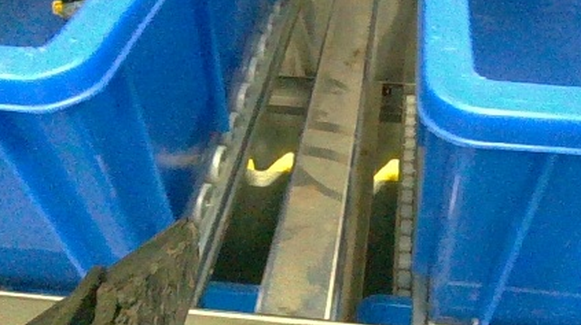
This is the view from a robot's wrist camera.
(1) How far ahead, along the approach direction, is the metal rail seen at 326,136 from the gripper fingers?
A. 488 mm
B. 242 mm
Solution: B.
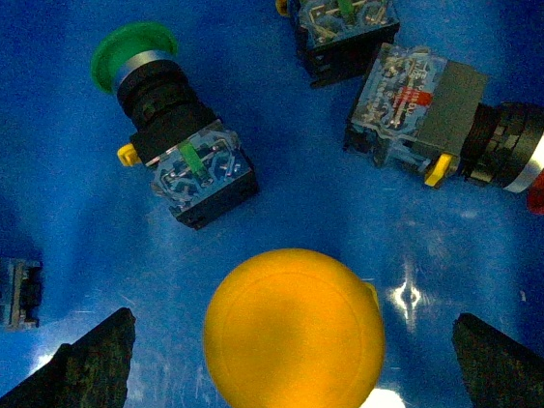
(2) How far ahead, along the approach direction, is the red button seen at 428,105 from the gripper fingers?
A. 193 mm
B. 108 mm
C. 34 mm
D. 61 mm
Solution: D.
